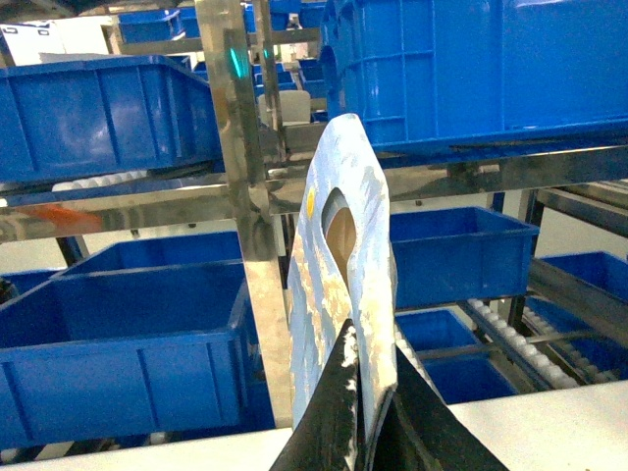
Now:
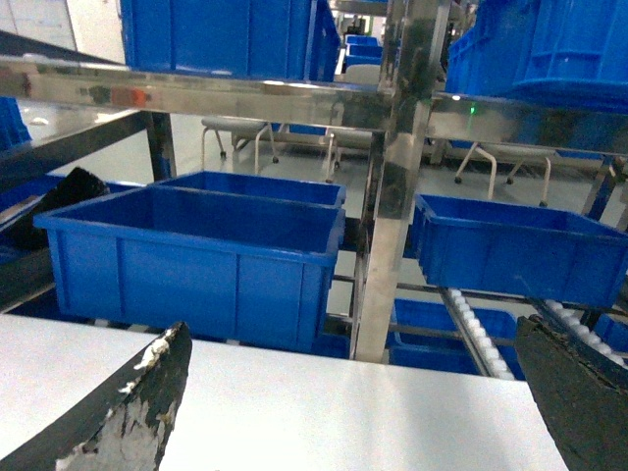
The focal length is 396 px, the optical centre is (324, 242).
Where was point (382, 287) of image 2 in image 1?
[278, 356]
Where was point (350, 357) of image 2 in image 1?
[274, 424]
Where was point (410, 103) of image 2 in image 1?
[245, 191]
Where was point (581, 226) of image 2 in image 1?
[487, 220]
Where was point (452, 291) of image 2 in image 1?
hidden
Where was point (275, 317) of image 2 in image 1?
[193, 400]
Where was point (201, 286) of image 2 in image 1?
[109, 388]
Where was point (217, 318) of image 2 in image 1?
[134, 416]
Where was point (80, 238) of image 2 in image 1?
out of view
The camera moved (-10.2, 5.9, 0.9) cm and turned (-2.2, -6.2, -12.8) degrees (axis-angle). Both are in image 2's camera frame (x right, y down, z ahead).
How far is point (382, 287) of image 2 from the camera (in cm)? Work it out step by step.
In image 1: (278, 356)
Lens distortion: small
Without the rotation = (278, 356) rotated by (2.2, 6.2, 12.8) degrees = (299, 331)
Parallax in x = 299 - 382 = -83 px
Pixels from centre = 299 - 324 = -25 px
Depth = (focal length * move right - pixels from centre * move ahead) / parallax = (396 * (-10.2) - (-25) * 0.9) / (-83) = (-4039.2 - (-22.5)) / (-83) = -4016.7 / (-83) = 48.4 cm
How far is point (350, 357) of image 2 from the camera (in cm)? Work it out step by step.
In image 1: (274, 424)
Lens distortion: small
Without the rotation = (274, 424) rotated by (2.2, 6.2, 12.8) degrees = (281, 393)
Parallax in x = 281 - 350 = -69 px
Pixels from centre = 281 - 324 = -43 px
Depth = (focal length * move right - pixels from centre * move ahead) / parallax = (396 * (-10.2) - (-43) * 0.9) / (-69) = (-4039.2 - (-38.7)) / (-69) = -4000.5 / (-69) = 58.0 cm
